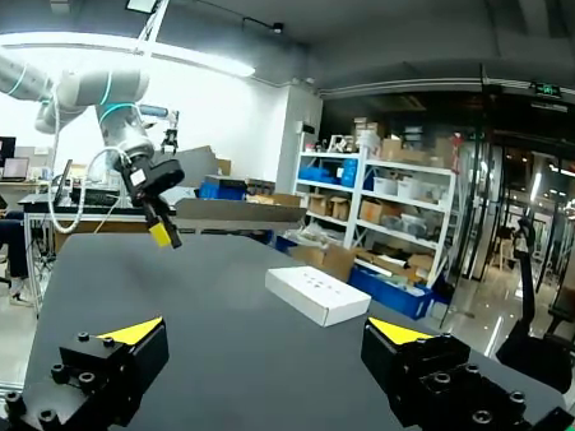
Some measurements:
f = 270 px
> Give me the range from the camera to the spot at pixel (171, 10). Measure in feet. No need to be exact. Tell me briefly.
The spot at pixel (171, 10) sits 8 feet from the camera.
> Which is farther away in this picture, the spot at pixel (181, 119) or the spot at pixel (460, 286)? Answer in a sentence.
Of the spot at pixel (181, 119) and the spot at pixel (460, 286), the one sitting further away is the spot at pixel (181, 119).
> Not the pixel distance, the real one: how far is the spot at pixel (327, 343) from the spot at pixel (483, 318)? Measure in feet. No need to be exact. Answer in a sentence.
The direct distance between the spot at pixel (327, 343) and the spot at pixel (483, 318) works out to 10 feet.
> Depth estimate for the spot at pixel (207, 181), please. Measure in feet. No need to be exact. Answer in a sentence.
Along the camera's viewing axis, the spot at pixel (207, 181) is 9 feet out.
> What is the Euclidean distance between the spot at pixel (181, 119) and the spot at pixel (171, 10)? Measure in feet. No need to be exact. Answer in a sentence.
The direct distance between the spot at pixel (181, 119) and the spot at pixel (171, 10) works out to 5 feet.
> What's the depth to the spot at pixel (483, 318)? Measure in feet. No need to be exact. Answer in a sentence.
The z-distance from the camera to the spot at pixel (483, 318) is 7 feet.
